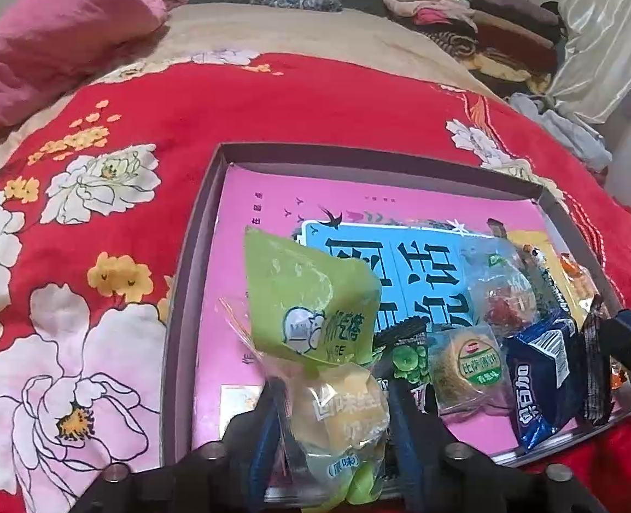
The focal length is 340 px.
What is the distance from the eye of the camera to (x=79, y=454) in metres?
0.104

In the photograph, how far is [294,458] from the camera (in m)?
0.086

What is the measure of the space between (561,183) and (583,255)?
0.178 m

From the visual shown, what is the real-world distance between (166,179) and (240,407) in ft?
0.586

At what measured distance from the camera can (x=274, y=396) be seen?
9.4cm

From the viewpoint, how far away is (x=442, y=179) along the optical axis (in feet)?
0.893

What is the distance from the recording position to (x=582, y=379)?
13.7 centimetres

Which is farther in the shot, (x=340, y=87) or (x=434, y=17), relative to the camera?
(x=434, y=17)

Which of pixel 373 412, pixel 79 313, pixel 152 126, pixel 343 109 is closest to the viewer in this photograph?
pixel 373 412

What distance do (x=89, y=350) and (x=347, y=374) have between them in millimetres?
147

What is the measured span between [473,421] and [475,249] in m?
0.132

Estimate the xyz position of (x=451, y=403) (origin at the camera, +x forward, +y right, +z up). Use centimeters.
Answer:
(14.0, 6.4, -6.8)

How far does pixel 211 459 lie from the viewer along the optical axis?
0.067 metres

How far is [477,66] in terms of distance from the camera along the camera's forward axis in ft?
4.176

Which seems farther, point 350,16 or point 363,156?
point 350,16

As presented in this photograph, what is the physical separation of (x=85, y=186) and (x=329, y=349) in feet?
0.707

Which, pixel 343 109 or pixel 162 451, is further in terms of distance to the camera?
pixel 343 109

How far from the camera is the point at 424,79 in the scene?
58.6 cm

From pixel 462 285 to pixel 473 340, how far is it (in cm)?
6.3

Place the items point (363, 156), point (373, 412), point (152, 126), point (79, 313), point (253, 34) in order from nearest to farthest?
point (373, 412)
point (79, 313)
point (363, 156)
point (152, 126)
point (253, 34)

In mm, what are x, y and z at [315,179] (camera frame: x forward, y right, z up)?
(259, 0, 60)

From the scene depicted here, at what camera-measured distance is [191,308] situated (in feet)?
0.525

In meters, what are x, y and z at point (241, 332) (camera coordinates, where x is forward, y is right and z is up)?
(0.167, -0.038, -0.038)
